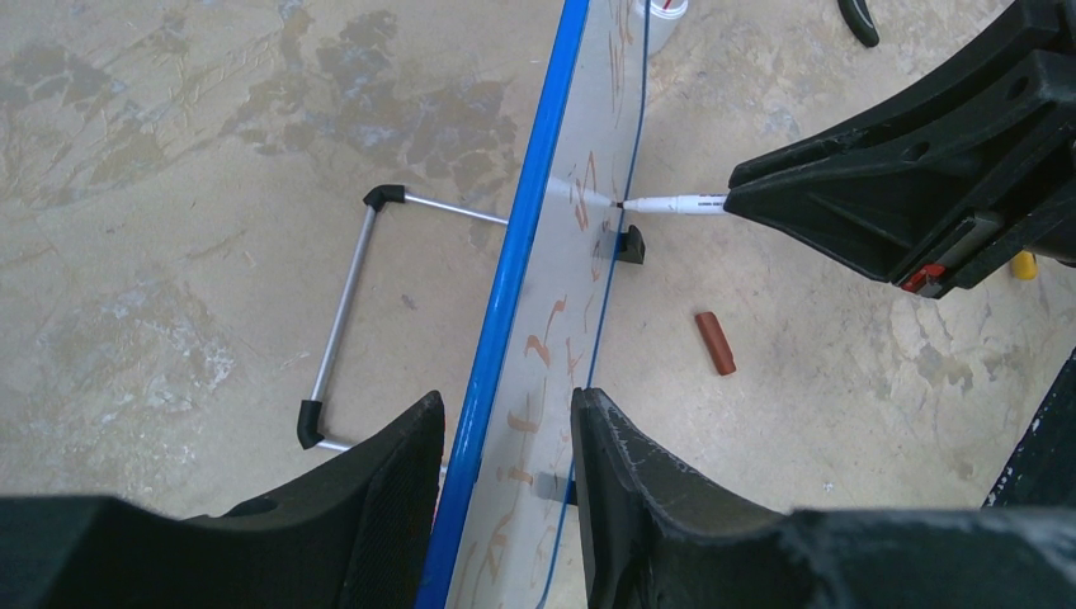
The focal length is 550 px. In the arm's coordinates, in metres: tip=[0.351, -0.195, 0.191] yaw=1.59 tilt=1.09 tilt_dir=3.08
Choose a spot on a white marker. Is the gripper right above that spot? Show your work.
White marker: pixel (689, 203)
Where the gripper would land: (517, 398)
Offset right in the image ≈ 0.094 m
Offset up in the image ≈ 0.105 m
Image right, in the arm's axes = (cos(yaw), sin(yaw)) = (cos(1.59), sin(1.59)) = (-0.019, 1.000)
Image up, in the arm's axes = (-sin(yaw), cos(yaw)) = (-1.000, -0.019)
Move = offset right * image right + offset up * image up = 0.094 * (-0.019, 1.000) + 0.105 * (-1.000, -0.019) = (-0.107, 0.092) m
New position = tip + move = (0.351, -0.195) + (-0.107, 0.092) = (0.244, -0.103) m
Distance to move = sqrt((-0.107)^2 + 0.092^2) = 0.141 m
Lined up (within 0.02 m)? 0.141 >= 0.02, so no
